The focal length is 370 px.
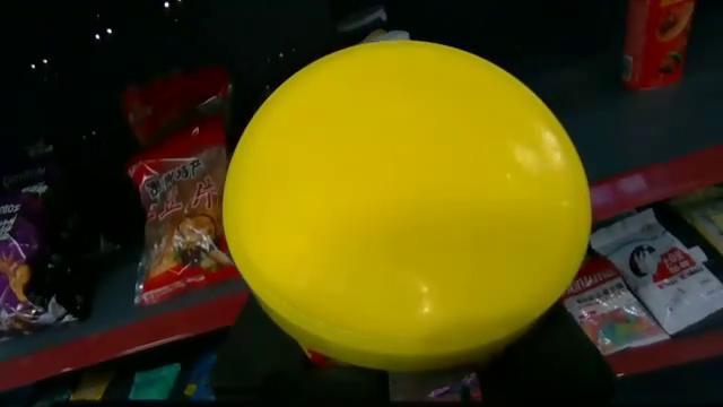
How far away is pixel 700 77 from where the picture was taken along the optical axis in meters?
0.477

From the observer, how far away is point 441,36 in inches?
23.59

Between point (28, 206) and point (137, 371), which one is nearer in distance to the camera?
point (28, 206)

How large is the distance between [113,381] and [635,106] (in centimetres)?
131.1

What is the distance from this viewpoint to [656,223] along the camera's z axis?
2.425ft

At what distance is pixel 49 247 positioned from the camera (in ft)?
1.857

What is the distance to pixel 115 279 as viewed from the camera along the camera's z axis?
0.617 metres

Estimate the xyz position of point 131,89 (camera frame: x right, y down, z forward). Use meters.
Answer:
(-0.397, -0.209, 0.627)

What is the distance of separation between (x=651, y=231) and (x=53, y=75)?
1135mm

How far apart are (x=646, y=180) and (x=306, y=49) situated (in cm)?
50.2

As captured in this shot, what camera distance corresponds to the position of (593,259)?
72.8cm

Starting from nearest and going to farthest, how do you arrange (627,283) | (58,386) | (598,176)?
(598,176), (627,283), (58,386)

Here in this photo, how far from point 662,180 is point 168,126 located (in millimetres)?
714

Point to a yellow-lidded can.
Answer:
(407, 204)

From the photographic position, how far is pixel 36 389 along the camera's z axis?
3.324 ft

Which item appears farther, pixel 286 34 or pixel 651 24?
pixel 286 34

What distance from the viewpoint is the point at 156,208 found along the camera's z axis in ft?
1.866

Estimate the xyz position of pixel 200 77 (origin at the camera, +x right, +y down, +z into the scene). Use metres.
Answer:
(-0.271, -0.225, 0.614)
